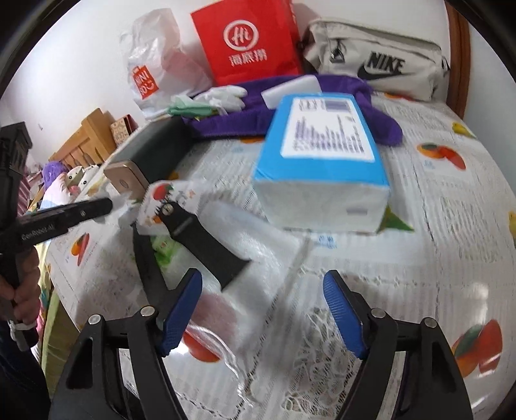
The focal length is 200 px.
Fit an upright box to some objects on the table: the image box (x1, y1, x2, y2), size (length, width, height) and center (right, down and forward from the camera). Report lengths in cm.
- blue and white box: [253, 93, 390, 233], [13.9, 8.6, 6.0], [5.7, -5.3, 16.9] cm

